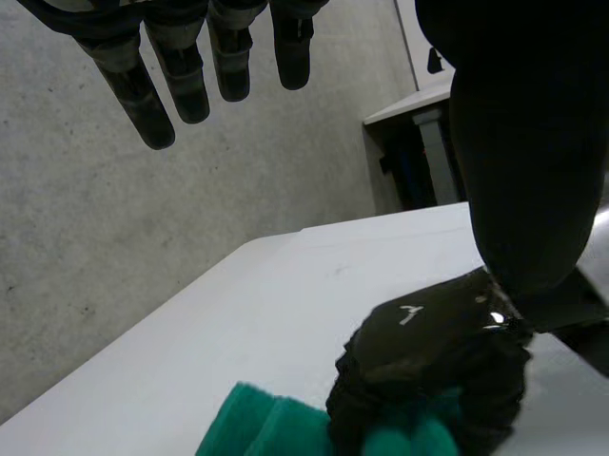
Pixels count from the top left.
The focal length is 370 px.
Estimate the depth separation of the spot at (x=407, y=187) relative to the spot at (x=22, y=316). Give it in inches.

55.3 in

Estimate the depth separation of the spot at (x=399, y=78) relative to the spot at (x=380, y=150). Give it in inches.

16.0 in

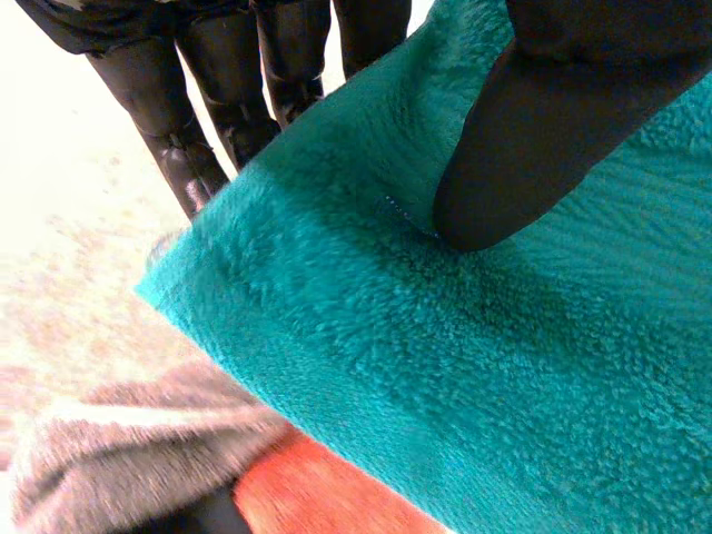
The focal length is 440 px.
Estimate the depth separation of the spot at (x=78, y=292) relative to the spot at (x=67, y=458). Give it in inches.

13.2 in

